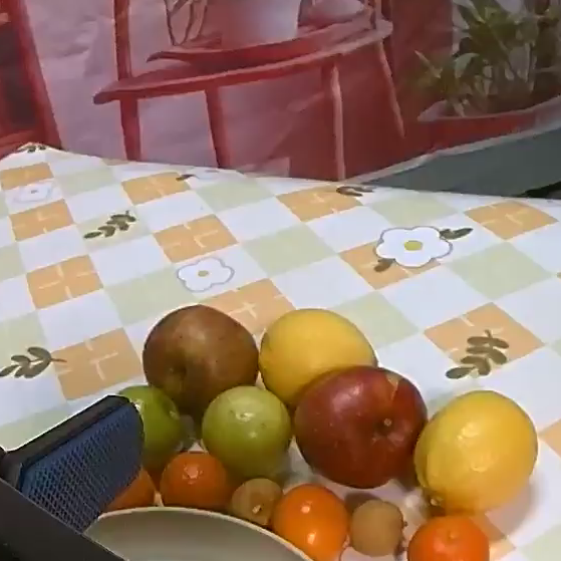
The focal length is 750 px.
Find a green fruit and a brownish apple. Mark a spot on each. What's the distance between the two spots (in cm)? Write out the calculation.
Green fruit: pixel (245, 423), depth ≈ 36.4 cm
Brownish apple: pixel (361, 417), depth ≈ 34.9 cm
Gap in the image plane ≈ 6.0 cm
Depth gap = 36.4 − 34.9 = 1.5 cm
Distance = √(gap in the image plane² + depth gap²) = √(6.0² + 1.5²) = 6.2 cm
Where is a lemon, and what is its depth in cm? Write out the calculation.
Position in the image: (479, 445)
Edges: (424, 488), (529, 418)
Size in pixels = √((529 − 424)² + (488 − 418)²) = 126 px
True size ≈ 6.0 cm
Distance from the camera = focal length × true size / size in pixels = 750 × 6.0 / 126 = 35.7 cm
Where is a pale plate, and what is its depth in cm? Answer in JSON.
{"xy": [217, 558], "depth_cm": 32.1}
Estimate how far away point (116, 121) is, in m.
0.996
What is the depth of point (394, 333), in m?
0.476
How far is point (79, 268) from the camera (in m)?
0.554
